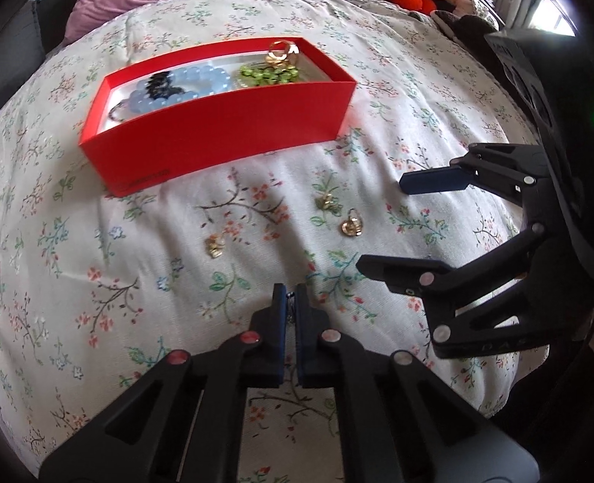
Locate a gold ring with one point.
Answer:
(282,52)

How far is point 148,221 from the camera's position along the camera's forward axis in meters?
0.125

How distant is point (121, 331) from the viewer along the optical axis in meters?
0.099

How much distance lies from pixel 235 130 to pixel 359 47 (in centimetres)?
28.6

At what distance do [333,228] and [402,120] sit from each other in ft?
0.480

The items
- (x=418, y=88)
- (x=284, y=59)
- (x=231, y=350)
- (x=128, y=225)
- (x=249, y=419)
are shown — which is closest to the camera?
(x=231, y=350)

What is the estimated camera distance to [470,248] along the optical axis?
151 millimetres

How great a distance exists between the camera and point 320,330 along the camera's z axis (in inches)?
3.29

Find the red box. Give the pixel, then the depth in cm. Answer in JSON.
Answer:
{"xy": [222, 126], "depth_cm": 12.1}

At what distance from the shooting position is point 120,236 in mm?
117

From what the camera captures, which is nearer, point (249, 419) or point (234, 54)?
point (249, 419)

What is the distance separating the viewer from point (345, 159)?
0.166 m

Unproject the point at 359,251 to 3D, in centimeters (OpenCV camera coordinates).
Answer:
(4.0, 0.6, 14.7)

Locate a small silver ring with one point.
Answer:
(290,297)

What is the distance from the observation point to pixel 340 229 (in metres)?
0.148

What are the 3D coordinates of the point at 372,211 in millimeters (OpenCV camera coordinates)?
(53, -21, 158)

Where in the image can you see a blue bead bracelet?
(184, 88)

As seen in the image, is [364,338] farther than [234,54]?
No

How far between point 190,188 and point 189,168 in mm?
15

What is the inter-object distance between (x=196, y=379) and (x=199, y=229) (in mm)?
91

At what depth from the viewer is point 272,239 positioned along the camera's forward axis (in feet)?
0.446

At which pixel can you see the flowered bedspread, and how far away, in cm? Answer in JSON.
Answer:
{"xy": [108, 259], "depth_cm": 11.1}
